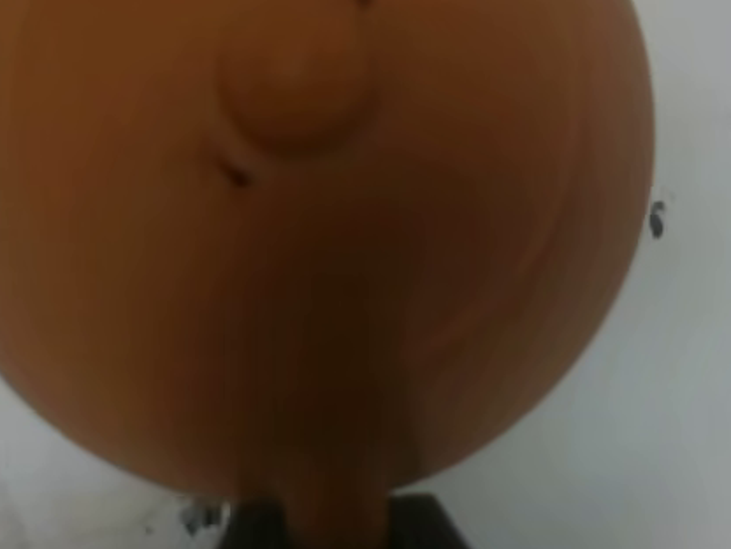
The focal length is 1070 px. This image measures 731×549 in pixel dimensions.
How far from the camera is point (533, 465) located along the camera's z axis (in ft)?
0.865

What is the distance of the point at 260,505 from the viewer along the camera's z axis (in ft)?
0.372

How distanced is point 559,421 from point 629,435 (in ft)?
0.074

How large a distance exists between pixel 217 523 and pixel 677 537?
125mm

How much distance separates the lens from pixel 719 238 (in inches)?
12.27

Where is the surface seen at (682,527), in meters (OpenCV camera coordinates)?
(0.081, 0.065, 0.283)

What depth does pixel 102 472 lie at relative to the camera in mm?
211

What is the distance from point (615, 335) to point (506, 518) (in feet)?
0.196

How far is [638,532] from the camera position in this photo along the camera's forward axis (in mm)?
276

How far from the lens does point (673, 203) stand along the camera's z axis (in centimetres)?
30.3

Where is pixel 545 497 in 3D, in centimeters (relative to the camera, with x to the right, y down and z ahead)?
(4.3, 5.4, 26.4)

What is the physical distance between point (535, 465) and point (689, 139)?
0.350ft

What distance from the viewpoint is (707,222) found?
0.310 m

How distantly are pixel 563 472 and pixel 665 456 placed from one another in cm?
3.4

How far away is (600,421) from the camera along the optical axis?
0.909 ft

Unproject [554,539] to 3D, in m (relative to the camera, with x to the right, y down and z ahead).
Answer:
(0.045, 0.064, 0.264)

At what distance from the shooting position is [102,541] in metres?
0.210
